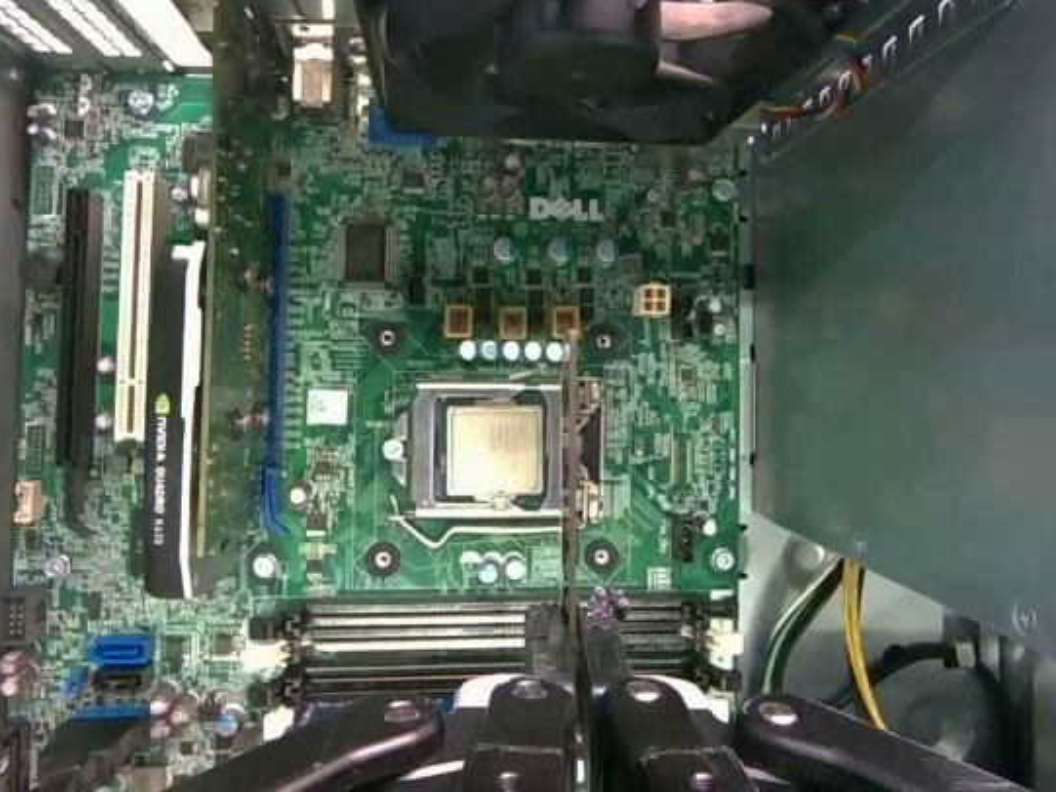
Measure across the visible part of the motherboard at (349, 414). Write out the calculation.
Real size ≈ 24.2 cm
Edges: (22, 394), (737, 439)
Size in the image = sqrt((737 - 22)^2 + (439 - 394)^2) = 716 px
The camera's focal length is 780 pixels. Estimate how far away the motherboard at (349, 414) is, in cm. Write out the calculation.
Depth = focal length * real size / size in the image = 780 * 24.2 / 716 = 26.4 cm
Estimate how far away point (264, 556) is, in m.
0.26
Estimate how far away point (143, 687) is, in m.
0.24
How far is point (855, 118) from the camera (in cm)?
21.5
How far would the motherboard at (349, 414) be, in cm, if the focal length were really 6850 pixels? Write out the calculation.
Depth = focal length * real size / size in the image = 6850 * 24.2 / 716 = 231.5 cm
